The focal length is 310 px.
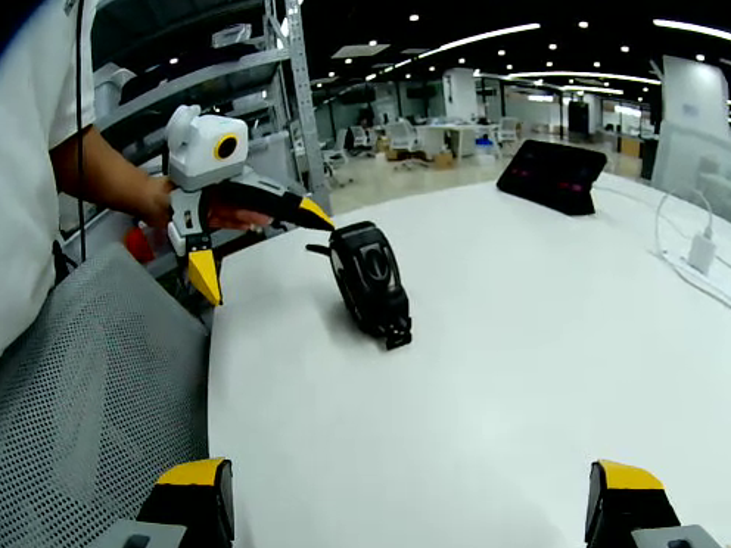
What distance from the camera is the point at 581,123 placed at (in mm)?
4260

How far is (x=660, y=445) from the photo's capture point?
105mm

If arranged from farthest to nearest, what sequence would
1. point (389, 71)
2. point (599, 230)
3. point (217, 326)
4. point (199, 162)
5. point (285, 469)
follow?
point (389, 71), point (599, 230), point (217, 326), point (199, 162), point (285, 469)

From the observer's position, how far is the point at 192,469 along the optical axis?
87 millimetres

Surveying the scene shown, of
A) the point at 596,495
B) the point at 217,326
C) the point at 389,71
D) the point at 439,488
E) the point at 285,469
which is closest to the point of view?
the point at 596,495

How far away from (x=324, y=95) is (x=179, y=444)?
20.233 ft

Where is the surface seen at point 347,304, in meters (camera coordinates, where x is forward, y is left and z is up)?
(0.303, 0.018, -0.029)

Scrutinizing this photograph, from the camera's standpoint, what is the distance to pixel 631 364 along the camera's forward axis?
0.169 metres

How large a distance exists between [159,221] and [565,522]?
1.338ft

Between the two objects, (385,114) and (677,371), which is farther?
(385,114)

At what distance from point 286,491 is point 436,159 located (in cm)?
413.7

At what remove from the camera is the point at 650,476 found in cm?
5.3

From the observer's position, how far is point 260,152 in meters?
1.139

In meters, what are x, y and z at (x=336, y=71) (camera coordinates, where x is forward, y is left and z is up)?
(5.037, 0.684, 3.870)

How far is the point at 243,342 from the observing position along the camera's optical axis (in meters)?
0.294

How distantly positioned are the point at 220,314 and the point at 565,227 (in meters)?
0.496

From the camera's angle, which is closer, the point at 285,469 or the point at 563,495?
the point at 563,495

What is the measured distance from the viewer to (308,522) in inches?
5.14

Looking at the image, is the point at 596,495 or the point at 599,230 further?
the point at 599,230

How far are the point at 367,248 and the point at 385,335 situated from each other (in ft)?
0.239

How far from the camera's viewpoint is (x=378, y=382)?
21.8 cm

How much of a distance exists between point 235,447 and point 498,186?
2.197 feet

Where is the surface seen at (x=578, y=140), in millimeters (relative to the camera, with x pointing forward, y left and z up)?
(4233, -3623, 2534)
